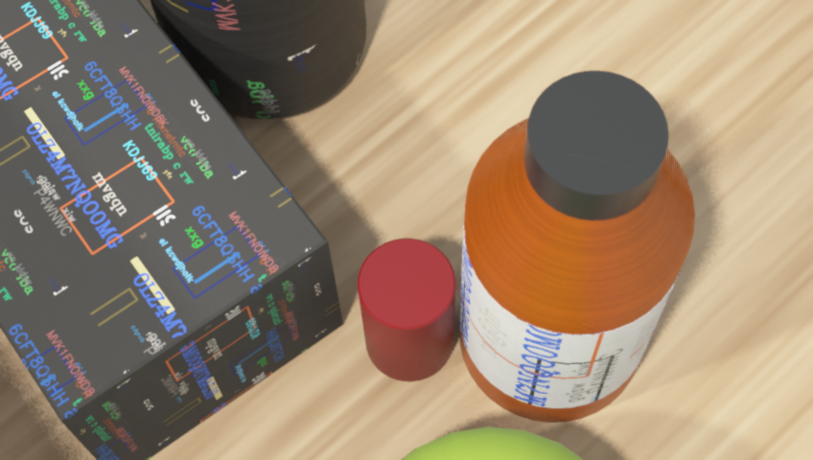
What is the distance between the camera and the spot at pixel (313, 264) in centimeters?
The depth is 35 cm.

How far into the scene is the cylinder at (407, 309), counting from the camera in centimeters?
It's roughly 36 cm from the lens.

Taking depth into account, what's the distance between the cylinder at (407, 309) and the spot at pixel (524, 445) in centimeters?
Estimated: 5 cm.

